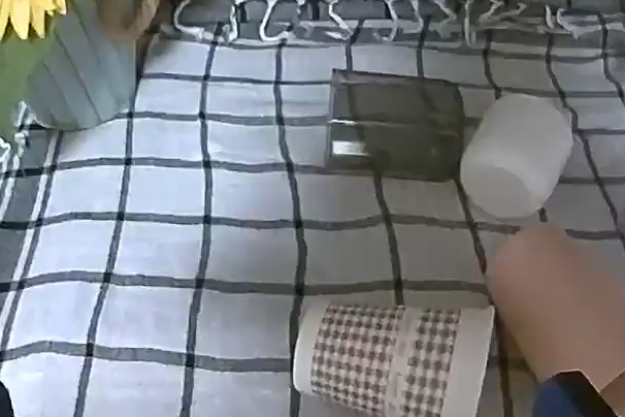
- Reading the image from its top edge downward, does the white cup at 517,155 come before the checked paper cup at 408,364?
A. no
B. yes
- B
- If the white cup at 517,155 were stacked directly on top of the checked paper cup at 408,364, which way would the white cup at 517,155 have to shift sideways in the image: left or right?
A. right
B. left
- B
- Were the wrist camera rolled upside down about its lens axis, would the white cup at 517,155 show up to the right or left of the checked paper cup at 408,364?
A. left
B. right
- A
